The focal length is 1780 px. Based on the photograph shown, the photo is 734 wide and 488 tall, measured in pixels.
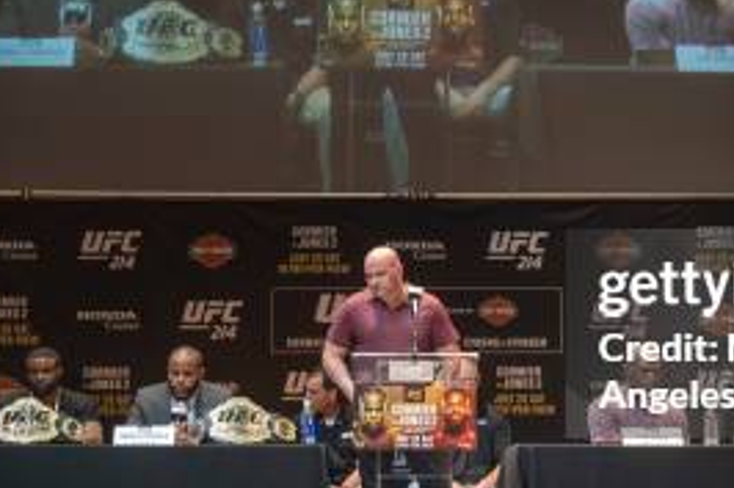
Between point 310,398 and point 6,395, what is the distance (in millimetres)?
1752

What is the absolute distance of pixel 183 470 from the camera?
6267 millimetres

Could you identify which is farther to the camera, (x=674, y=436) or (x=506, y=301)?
(x=506, y=301)

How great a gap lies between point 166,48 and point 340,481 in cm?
287

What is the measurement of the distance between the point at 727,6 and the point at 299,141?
241 centimetres

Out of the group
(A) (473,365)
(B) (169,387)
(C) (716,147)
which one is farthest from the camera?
(C) (716,147)

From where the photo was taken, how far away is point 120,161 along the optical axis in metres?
9.38

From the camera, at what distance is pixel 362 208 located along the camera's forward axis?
9124mm

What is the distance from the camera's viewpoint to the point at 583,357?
675cm

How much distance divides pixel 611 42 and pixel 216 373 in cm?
272

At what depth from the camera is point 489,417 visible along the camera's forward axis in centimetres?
789

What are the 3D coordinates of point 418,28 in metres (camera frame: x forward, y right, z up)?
(9.38, 0.27, 1.14)

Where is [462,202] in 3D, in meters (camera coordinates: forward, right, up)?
(9.11, 0.49, 0.21)

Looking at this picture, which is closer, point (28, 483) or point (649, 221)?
point (28, 483)

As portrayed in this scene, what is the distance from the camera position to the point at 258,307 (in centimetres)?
915

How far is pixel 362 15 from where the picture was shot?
938 cm

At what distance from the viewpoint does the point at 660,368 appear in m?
6.63

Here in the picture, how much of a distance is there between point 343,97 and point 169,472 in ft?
11.6

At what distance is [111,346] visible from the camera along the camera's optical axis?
9.11 m

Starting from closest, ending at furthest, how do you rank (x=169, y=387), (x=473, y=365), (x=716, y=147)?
(x=473, y=365) → (x=169, y=387) → (x=716, y=147)

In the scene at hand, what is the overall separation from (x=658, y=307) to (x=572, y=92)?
2826 millimetres

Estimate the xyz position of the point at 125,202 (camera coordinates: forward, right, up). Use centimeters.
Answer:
(916, -124, 21)

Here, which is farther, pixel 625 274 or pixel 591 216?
pixel 591 216
